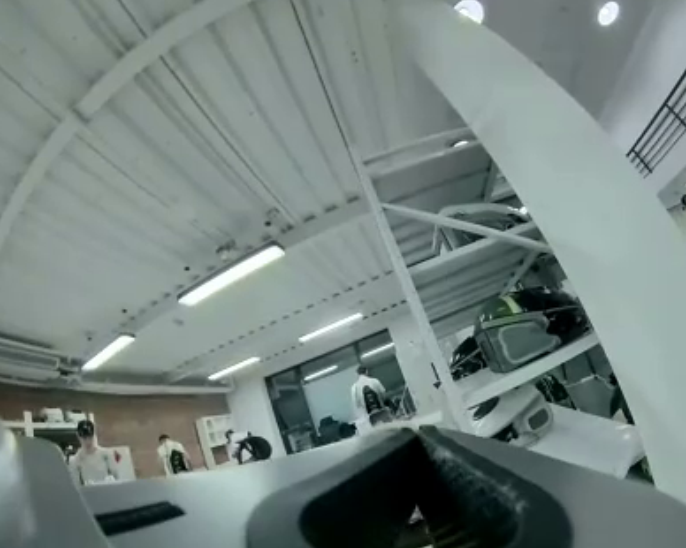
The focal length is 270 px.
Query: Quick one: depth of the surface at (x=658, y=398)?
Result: Close to 28.1cm.
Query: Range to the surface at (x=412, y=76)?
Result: I'd estimate 162.8cm.
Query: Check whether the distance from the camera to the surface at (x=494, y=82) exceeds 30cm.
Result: Yes
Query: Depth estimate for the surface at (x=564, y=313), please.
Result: Its depth is about 67.9cm.
